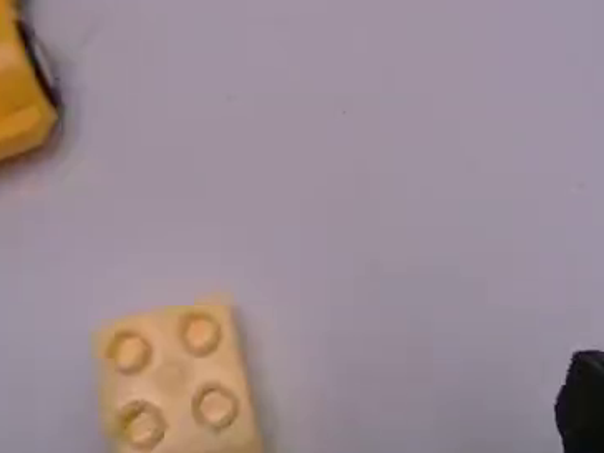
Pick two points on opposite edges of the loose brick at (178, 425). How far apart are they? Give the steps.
Physical span ≈ 3.2 cm
Endpoints: (111, 441), (256, 407)
Apparent span = √((256 − 111)² + (441 − 407)²) = 149 px
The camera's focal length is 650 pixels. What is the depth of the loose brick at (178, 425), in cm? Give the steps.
Distance from the camera = focal length × physical span / apparent span = 650 × 3.2 / 149 = 14.0 cm
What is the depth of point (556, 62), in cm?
19.8
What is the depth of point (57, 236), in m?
0.18
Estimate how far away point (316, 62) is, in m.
0.20
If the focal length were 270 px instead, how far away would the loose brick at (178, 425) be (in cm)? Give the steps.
Distance from the camera = focal length × physical span / apparent span = 270 × 3.2 / 149 = 5.8 cm
